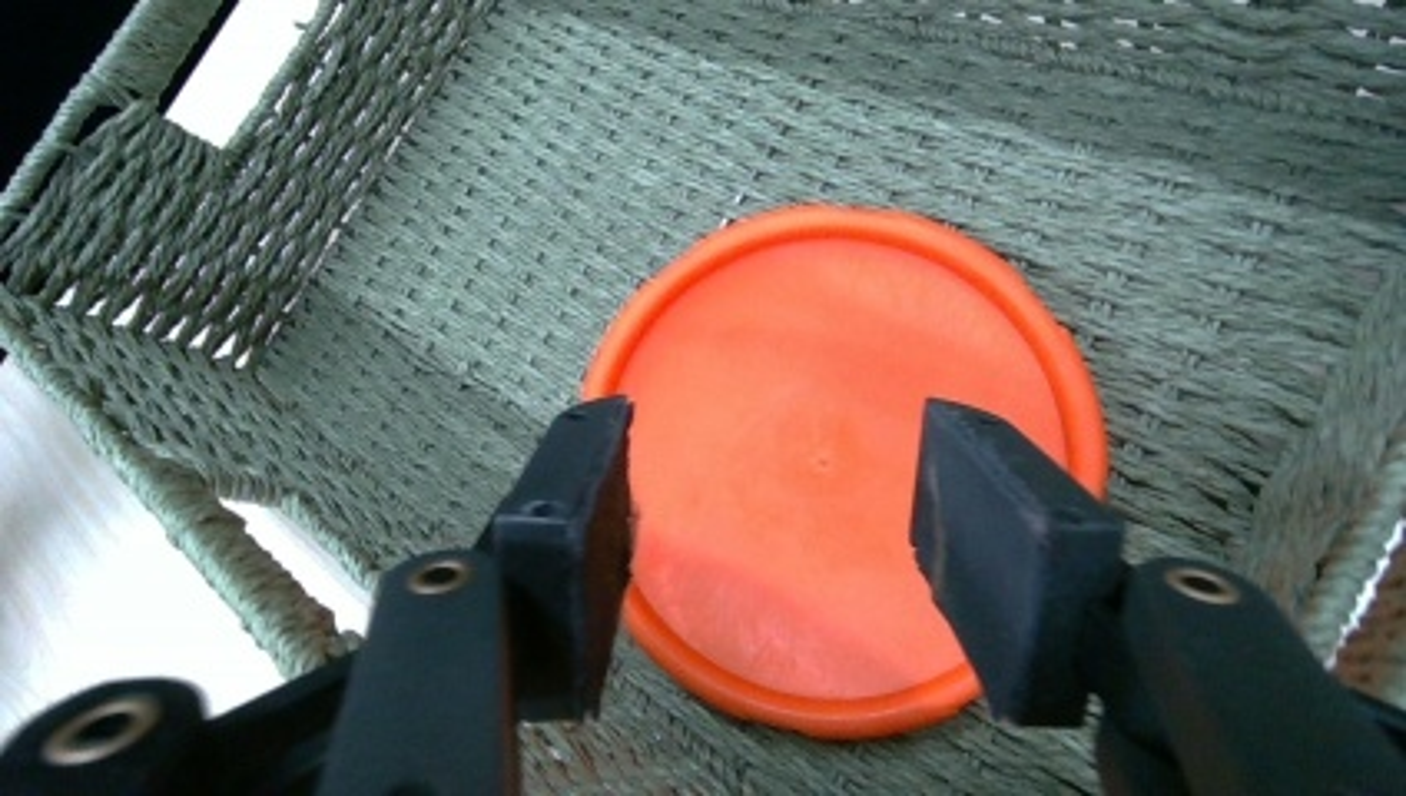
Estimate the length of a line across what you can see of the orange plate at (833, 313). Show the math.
Actual span ≈ 15.4 cm
Opposite edges: (687, 685), (963, 235)
Span in the image = sqrt((963 - 687)^2 + (685 - 235)^2) = 528 px
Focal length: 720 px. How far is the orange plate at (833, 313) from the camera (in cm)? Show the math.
Distance = focal length * actual span / span in the image = 720 * 15.4 / 528 = 21.0 cm
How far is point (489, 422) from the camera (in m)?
0.29
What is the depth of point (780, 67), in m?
0.28
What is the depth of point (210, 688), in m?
0.31
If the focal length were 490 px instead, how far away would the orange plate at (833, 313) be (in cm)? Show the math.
Distance = focal length * actual span / span in the image = 490 * 15.4 / 528 = 14.3 cm
